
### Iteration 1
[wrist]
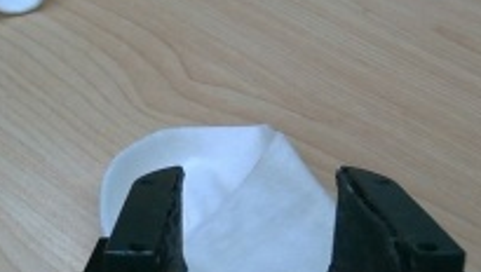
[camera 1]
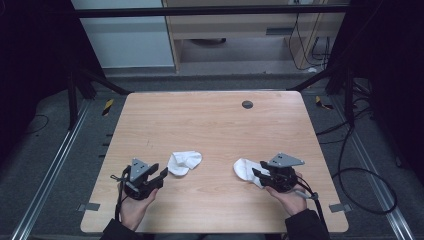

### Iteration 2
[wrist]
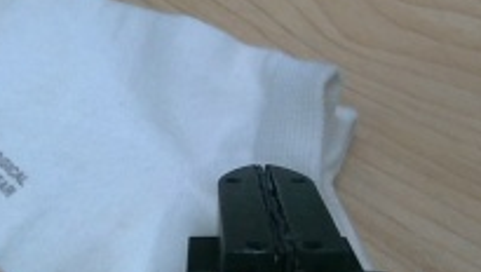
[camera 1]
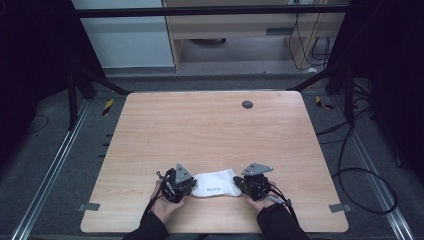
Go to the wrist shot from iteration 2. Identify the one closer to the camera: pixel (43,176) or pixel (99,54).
pixel (43,176)

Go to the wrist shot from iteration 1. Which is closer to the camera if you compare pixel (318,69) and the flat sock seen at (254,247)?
the flat sock seen at (254,247)

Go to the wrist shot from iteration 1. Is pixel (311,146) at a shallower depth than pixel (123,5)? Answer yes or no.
yes

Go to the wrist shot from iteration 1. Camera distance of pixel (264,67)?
23.7 centimeters

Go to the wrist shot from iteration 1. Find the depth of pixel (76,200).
18.6 centimeters

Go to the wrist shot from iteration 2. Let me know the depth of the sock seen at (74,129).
12.8 centimeters

